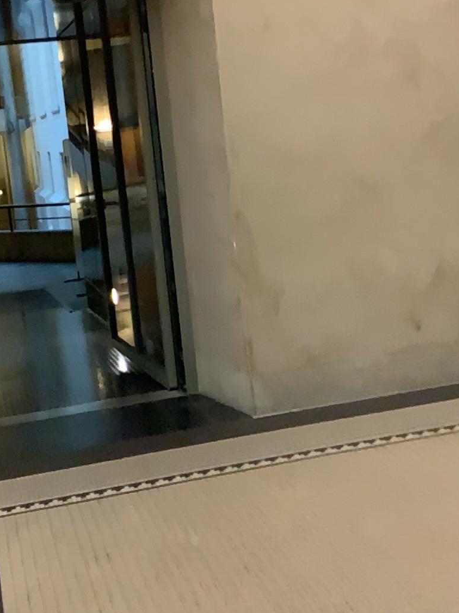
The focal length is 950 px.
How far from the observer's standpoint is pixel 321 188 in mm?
4957

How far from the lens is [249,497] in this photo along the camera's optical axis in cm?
394

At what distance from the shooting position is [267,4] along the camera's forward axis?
4697mm

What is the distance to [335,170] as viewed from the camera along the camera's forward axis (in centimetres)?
497

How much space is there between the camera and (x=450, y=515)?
3.63 metres

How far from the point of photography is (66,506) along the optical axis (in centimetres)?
399

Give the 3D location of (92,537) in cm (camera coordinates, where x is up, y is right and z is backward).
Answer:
(-88, -52, -367)

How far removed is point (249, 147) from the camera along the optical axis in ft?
15.7

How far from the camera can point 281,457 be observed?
436cm

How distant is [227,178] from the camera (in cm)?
479

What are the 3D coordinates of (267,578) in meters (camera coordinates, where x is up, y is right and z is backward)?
(-0.90, 0.12, -3.27)
